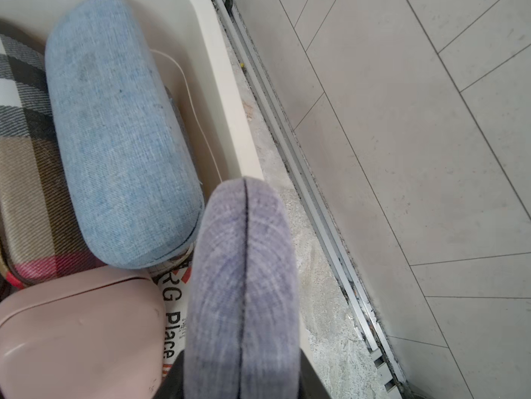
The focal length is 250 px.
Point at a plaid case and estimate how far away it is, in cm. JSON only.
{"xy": [9, 124], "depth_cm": 12.6}
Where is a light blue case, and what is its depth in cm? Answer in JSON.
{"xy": [135, 190], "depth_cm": 11.8}
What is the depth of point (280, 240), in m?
0.07
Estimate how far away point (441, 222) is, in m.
0.27
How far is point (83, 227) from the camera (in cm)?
12.3
